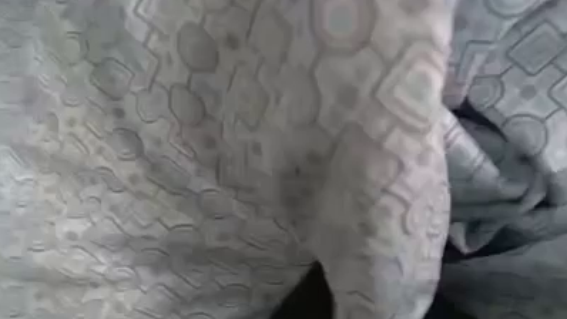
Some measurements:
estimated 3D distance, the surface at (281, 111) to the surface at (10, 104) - 0.13m
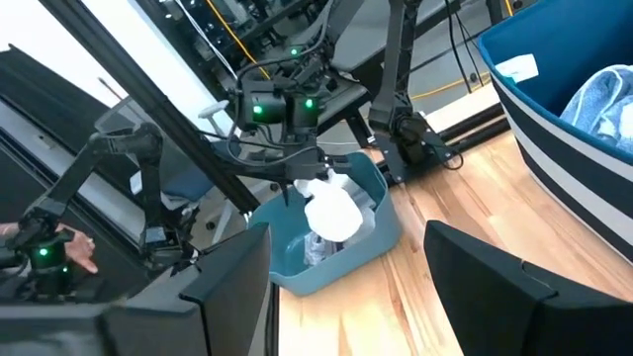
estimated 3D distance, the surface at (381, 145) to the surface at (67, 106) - 2.54m
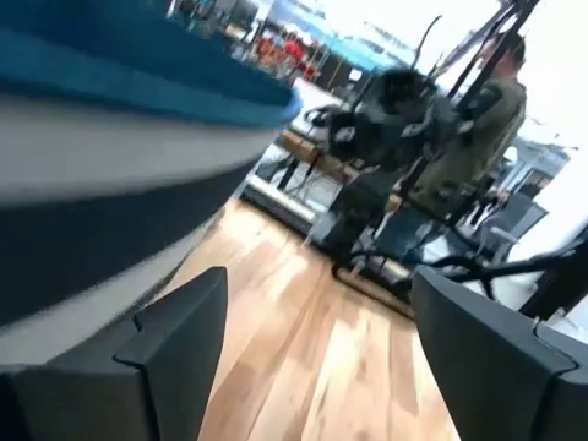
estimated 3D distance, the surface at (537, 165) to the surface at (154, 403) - 4.70m
